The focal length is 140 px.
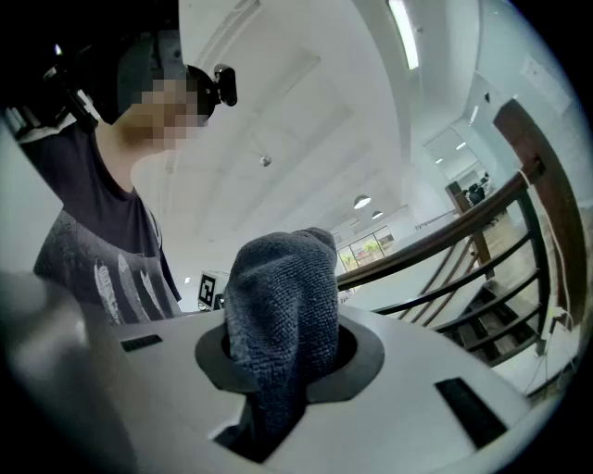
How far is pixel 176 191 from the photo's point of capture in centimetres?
240.8

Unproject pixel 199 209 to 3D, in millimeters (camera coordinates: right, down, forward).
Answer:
(-2490, -638, 3167)

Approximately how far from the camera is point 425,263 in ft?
4.522

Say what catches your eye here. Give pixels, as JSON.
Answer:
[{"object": "handrail", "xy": [520, 176]}]

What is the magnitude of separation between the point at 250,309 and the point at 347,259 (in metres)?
8.501

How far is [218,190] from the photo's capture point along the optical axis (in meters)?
2.933

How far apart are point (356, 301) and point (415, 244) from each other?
1908 mm

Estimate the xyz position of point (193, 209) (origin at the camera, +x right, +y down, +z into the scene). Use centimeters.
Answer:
(-262.4, -63.0, 306.9)

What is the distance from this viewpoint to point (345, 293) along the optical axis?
286.36 inches

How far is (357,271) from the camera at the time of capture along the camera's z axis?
60.3 cm

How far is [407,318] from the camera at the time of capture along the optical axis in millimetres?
1439

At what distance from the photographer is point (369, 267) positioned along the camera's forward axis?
1.870ft

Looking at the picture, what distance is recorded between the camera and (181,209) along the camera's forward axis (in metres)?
2.882
